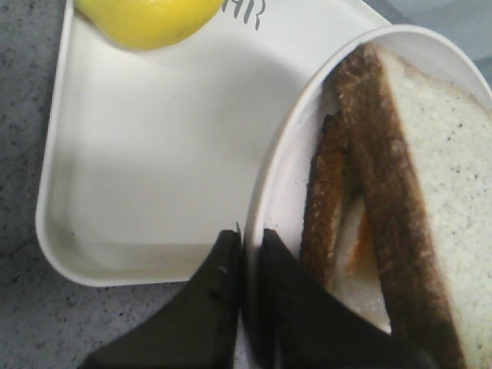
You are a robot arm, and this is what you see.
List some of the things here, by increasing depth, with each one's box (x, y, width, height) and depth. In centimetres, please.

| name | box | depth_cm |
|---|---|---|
| bread slice | [336, 43, 156, 326] | 13.7 |
| bread slice | [301, 114, 89, 217] | 14.6 |
| yellow lemon | [75, 0, 149, 50] | 17.8 |
| white tray | [36, 0, 351, 286] | 22.2 |

